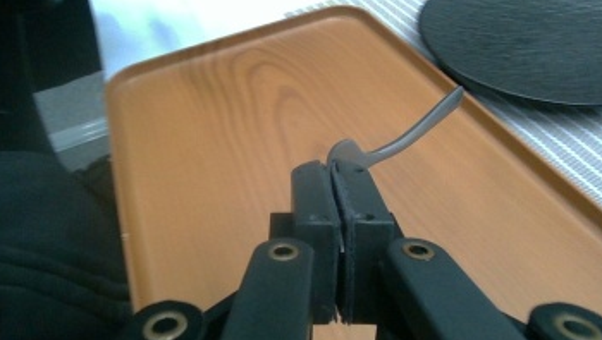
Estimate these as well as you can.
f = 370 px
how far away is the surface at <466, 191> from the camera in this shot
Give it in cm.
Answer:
24 cm
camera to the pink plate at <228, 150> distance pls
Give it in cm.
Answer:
I don't see any pink plate in this image.
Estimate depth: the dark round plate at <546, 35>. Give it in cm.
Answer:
34 cm
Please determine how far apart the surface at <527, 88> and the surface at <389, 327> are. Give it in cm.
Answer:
28 cm
